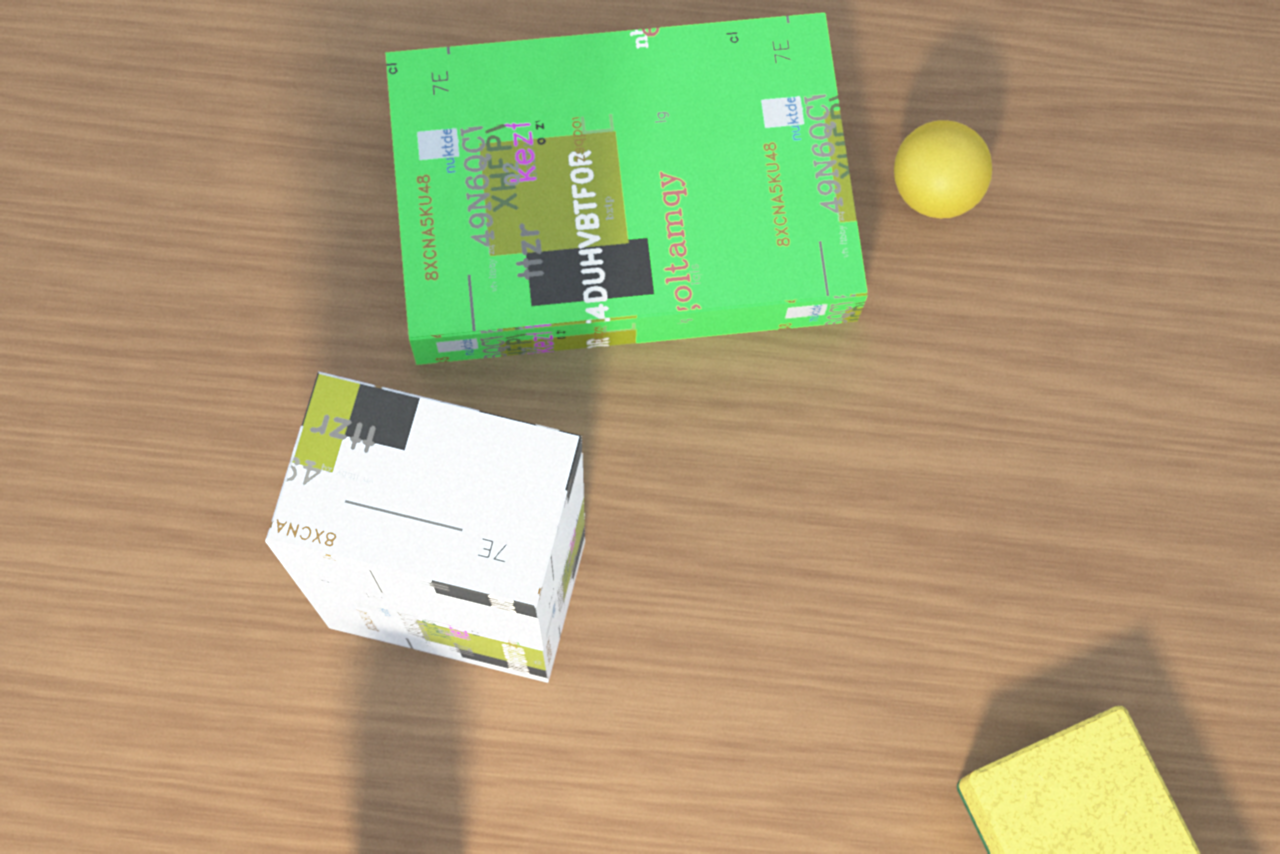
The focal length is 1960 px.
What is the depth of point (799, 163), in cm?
85.1
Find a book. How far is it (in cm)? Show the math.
Pixel: (622, 188)
Endpoints: (398, 208), (848, 168)
Span in pixels = sqrt((848 - 398)**2 + (208 - 168)**2) = 452 px
Real span ~ 19.5 cm
Depth = focal length * real span / span in pixels = 1960 * 19.5 / 452 = 84.6 cm
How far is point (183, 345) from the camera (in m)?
0.858
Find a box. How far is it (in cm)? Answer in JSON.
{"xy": [433, 525], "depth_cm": 66.9}
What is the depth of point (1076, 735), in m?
0.784
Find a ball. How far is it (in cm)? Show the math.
Pixel: (943, 169)
Endpoints: (894, 169), (991, 169)
Span in pixels = 991 - 894 = 97 px
Real span ~ 4.2 cm
Depth = focal length * real span / span in pixels = 1960 * 4.2 / 97 = 84.9 cm
